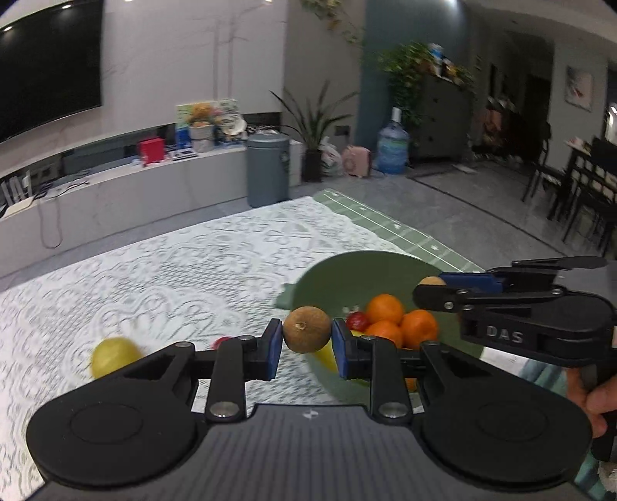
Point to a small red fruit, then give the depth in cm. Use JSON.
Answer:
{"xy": [356, 320], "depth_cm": 31.8}

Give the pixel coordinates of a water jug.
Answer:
[393,148]

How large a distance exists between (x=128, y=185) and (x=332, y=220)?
1.196 m

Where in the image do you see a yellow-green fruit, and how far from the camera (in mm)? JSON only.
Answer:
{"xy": [114, 354], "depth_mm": 213}

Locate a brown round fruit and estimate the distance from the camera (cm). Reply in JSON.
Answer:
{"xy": [307, 329], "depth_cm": 14.0}

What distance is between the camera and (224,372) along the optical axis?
3.09 inches

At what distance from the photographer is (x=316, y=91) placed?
189.6 cm

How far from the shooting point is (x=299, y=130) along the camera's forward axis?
1.931 meters

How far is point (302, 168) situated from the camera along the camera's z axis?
76.61 inches

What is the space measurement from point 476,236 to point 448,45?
263.0 cm

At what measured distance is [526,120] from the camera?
351.7 centimetres

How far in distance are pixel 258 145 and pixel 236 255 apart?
1.120 metres

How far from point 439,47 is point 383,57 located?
0.924 metres

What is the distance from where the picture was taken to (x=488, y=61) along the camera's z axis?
3.081 metres

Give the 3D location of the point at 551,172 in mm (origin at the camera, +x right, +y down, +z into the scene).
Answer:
(2298, -810, 1943)

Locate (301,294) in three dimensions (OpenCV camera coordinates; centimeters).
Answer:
(-0.9, 3.6, 28.3)

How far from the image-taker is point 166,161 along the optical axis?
1351 millimetres

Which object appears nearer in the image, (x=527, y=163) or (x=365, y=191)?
(x=365, y=191)

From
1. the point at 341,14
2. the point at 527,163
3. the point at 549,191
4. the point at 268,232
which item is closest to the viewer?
the point at 268,232

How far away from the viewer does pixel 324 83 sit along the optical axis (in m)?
1.893

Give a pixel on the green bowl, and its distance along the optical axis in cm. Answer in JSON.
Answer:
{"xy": [347, 269], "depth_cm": 33.6}

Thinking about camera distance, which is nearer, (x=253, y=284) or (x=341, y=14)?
(x=253, y=284)

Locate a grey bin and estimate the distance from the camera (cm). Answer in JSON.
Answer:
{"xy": [267, 169], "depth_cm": 147.1}
